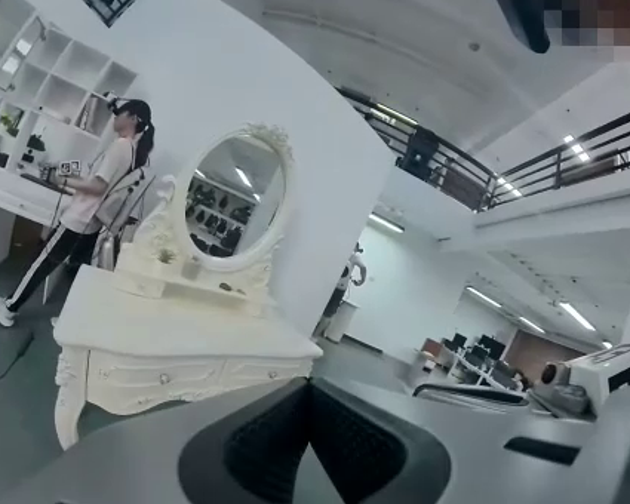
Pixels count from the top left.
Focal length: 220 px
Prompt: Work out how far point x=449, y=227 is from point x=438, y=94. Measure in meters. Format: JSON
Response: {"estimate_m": 3.13}

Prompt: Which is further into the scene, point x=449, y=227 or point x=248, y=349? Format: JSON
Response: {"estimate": "point x=449, y=227"}

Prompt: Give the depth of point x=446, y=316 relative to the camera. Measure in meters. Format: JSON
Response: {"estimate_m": 4.02}

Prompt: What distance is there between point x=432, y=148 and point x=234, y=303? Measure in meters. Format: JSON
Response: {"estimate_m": 3.78}

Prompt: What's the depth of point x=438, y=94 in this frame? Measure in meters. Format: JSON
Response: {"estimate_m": 3.97}

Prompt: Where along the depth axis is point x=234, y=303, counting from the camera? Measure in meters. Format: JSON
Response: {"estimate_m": 0.97}

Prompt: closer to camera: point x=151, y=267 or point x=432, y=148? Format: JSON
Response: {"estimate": "point x=151, y=267"}

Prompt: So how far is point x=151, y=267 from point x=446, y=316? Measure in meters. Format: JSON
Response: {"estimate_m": 4.80}

